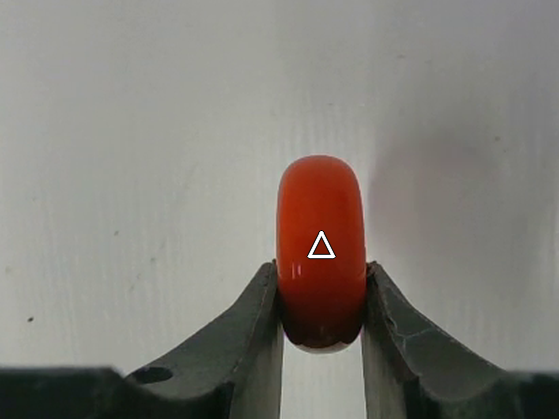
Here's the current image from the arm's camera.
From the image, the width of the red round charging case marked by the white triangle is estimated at 19 mm.
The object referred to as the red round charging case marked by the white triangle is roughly 46 mm long.
